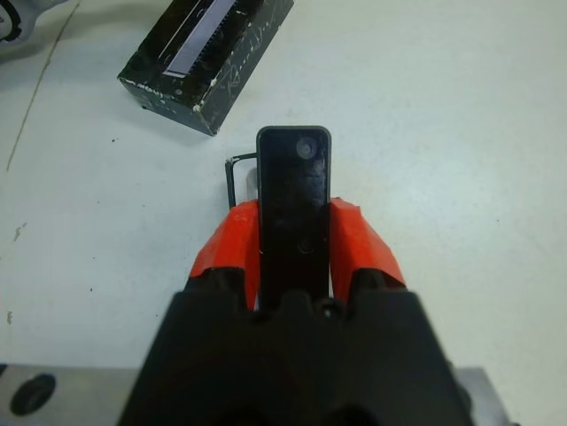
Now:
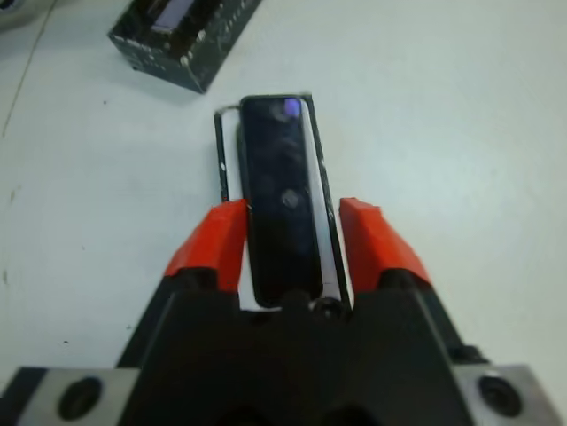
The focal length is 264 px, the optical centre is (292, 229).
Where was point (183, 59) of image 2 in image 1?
[196, 107]
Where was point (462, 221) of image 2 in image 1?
[469, 268]
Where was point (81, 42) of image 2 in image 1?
[88, 77]
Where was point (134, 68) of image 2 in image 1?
[143, 108]
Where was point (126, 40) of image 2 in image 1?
[137, 84]
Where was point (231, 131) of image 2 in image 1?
[242, 180]
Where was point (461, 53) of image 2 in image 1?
[464, 100]
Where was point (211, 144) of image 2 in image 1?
[222, 186]
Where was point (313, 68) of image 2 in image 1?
[321, 112]
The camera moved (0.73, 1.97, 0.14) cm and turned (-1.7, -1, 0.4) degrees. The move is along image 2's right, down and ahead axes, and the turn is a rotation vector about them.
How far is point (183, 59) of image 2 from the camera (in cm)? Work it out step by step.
In image 1: (196, 107)
Lens distortion: small
Corrected for the turn = (196, 107) rotated by (1.7, 1, -0.4) degrees = (199, 99)
Parallax in y = 99 - 59 = 40 px
Pixels from centre = 99 - 229 = -130 px
Depth = (focal length * move down - pixels from centre * move ahead) / parallax = (264 * 1.97 - (-130) * 0.14) / 40 = (520.08 - (-18.2)) / 40 = 538.28 / 40 = 13.5 cm
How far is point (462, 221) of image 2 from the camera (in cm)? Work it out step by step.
In image 1: (469, 268)
Lens distortion: small
Corrected for the turn = (469, 268) rotated by (1.7, 1, -0.4) degrees = (475, 259)
Parallax in y = 259 - 221 = 38 px
Pixels from centre = 259 - 229 = 30 px
Depth = (focal length * move down - pixels from centre * move ahead) / parallax = (264 * 1.97 - 30 * 0.14) / 38 = (520.08 - 4.2) / 38 = 515.88 / 38 = 13.6 cm
